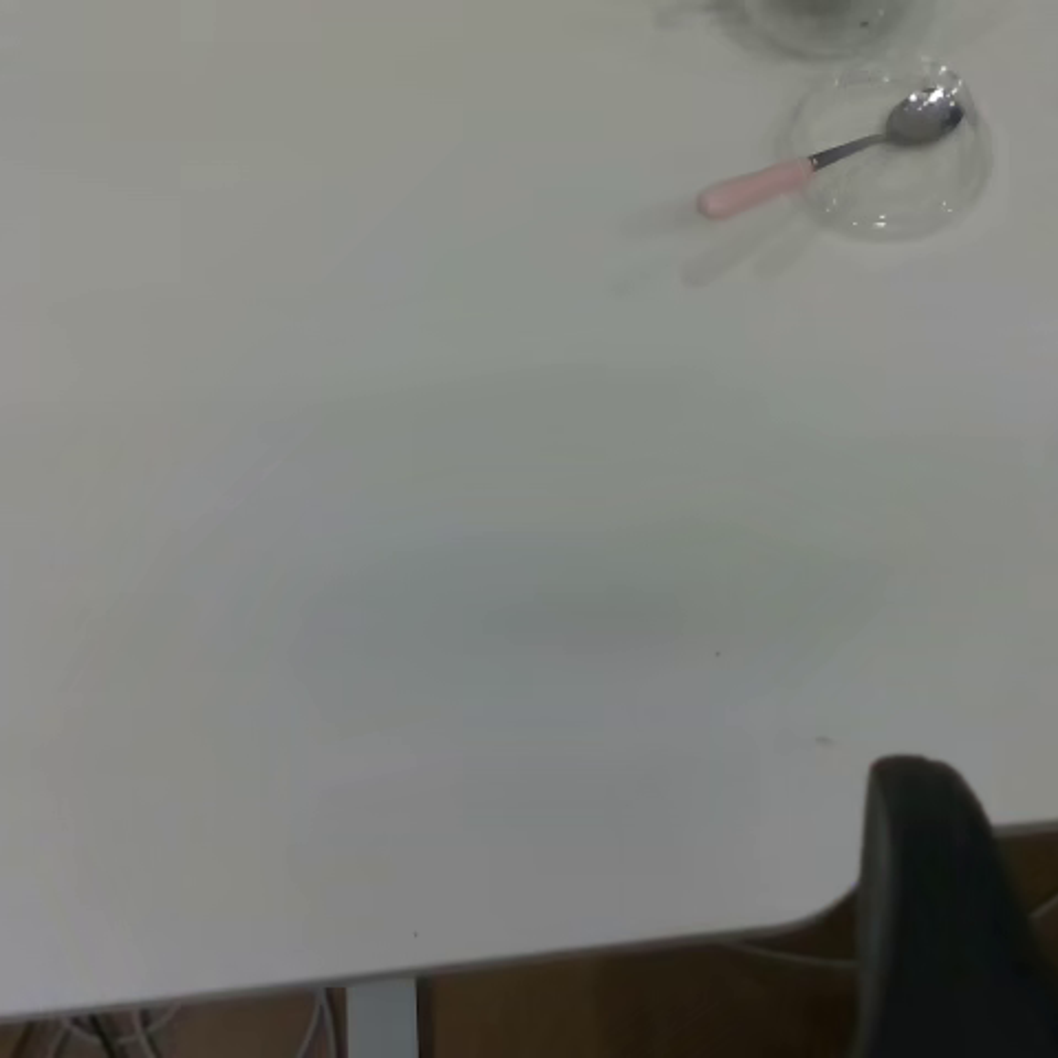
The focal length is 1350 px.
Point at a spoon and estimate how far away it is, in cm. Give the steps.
Location: (929, 111)
Edges: (707, 217), (957, 102)
Size in the image = √((957 - 707)² + (217 - 102)²) = 275 px
True size ≈ 12.1 cm
Distance from the camera = focal length × true size / size in the image = 1350 × 12.1 / 275 = 59.4 cm
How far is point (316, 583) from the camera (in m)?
0.513
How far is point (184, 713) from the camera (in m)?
0.494
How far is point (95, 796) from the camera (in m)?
0.482
